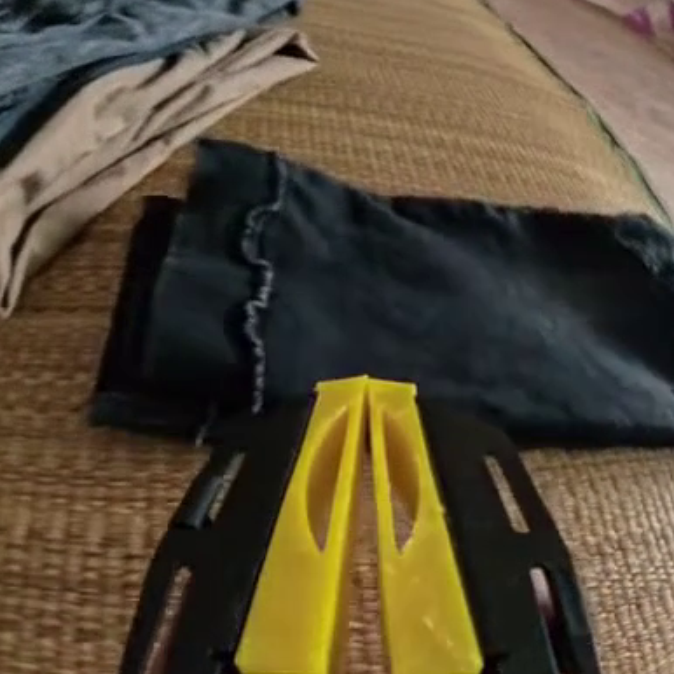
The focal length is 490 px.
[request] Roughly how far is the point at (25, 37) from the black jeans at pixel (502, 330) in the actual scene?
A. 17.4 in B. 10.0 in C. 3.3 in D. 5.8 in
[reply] A
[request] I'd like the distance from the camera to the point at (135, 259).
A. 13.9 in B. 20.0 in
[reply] A
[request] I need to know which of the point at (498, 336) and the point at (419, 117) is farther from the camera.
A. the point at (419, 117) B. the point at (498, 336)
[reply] A
